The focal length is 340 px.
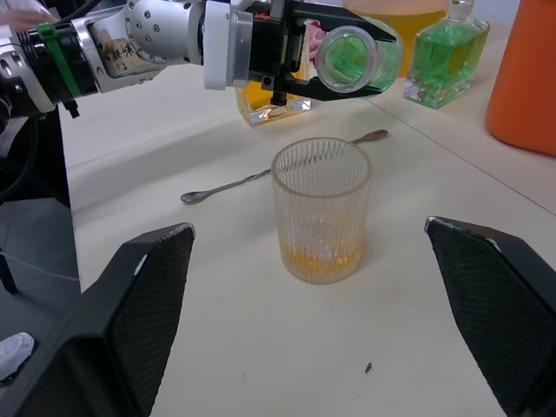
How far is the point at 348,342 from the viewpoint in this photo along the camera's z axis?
23.4 cm

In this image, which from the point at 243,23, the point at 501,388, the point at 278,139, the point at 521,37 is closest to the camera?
the point at 501,388

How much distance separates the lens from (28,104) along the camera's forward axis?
280 millimetres

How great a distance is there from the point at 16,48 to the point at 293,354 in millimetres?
310

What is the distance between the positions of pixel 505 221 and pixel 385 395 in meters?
0.196

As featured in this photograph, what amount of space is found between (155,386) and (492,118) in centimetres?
42.7

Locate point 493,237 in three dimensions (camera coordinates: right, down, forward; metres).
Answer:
(0.049, 0.007, 0.076)

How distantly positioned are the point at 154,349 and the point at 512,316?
0.243ft

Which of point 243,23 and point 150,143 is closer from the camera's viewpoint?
point 243,23

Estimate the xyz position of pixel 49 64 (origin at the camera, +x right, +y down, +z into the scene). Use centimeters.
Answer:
(-18.4, -11.5, 27.2)

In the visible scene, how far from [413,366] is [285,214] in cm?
12.9

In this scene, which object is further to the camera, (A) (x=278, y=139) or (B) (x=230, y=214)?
(A) (x=278, y=139)

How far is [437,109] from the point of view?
0.445 metres

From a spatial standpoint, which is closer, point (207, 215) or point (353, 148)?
point (353, 148)

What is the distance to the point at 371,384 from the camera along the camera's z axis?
0.699 feet

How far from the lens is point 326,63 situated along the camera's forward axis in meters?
0.242

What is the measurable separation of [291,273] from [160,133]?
0.282 meters

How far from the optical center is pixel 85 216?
0.342 meters

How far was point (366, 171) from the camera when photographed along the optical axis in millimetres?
222

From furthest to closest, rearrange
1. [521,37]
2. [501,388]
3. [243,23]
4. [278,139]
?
[278,139] > [521,37] > [243,23] > [501,388]

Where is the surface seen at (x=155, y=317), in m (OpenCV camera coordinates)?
(-0.026, 0.024, 0.073)

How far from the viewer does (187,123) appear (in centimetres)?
46.2

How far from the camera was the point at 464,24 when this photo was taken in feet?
1.367
